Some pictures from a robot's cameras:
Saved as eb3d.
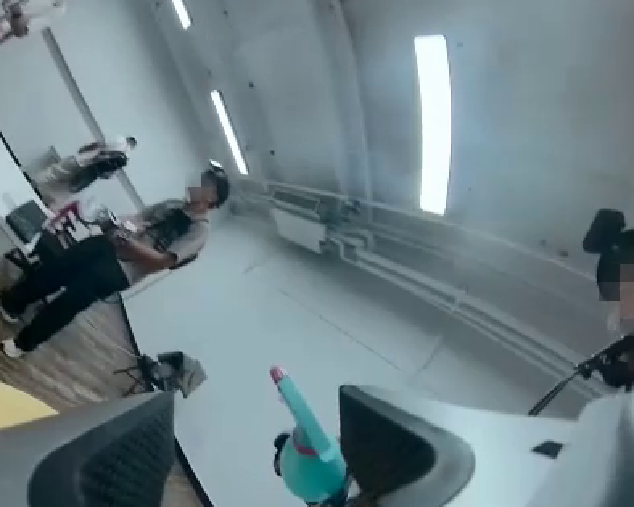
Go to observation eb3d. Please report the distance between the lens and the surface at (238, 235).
Depth: 6.01 m.
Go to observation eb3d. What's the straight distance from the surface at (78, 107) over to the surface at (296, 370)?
They're about 6.33 m apart.
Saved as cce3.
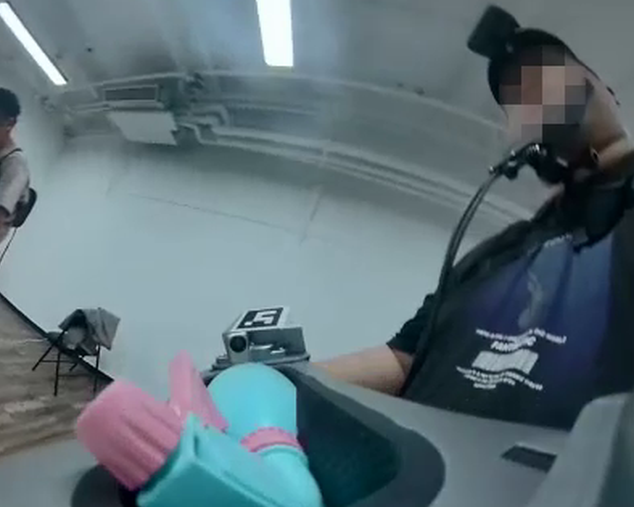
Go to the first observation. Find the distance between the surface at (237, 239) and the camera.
Its depth is about 5.91 m.
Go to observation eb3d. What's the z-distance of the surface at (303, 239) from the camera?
Around 4.72 m.
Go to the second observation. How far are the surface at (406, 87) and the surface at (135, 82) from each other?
Looks like 3.98 m.
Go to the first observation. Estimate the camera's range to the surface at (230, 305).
Around 4.24 m.
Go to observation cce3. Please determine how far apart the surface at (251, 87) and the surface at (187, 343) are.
Just about 3.87 m.
